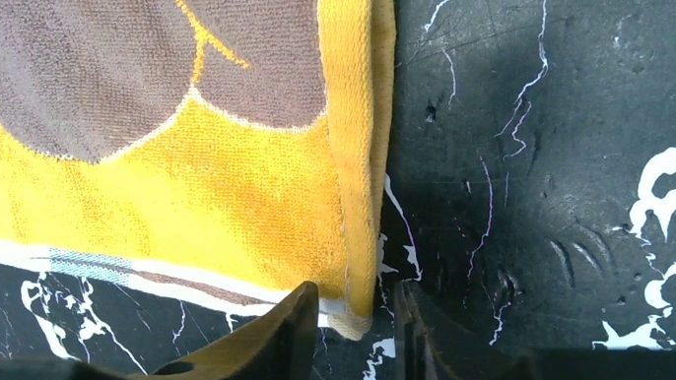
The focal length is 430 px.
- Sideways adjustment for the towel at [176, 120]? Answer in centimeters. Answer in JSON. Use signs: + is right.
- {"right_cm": -6}
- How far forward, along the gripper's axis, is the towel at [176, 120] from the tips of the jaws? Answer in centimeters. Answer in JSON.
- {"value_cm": 5}
